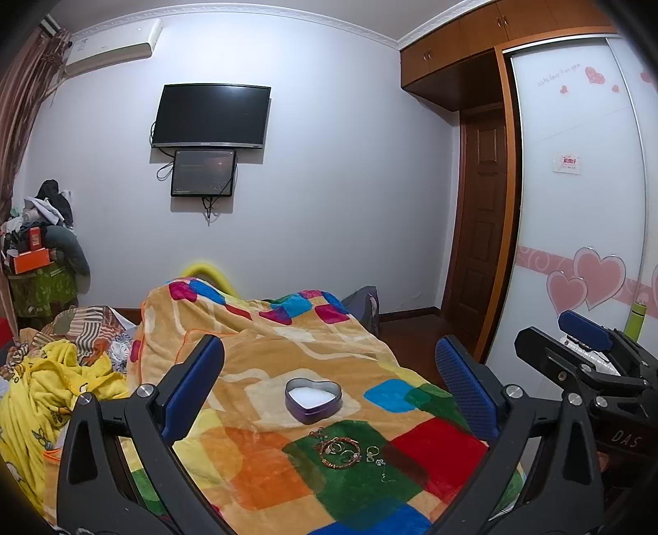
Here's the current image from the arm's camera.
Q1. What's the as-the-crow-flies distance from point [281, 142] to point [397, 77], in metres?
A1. approx. 1.199m

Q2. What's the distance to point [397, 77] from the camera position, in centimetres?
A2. approx. 166.3cm

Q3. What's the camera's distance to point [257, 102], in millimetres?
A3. approx. 1306mm

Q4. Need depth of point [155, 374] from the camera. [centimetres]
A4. approx. 48.5cm

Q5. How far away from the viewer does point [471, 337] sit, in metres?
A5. approx. 1.859m

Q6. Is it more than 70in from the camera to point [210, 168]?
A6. no

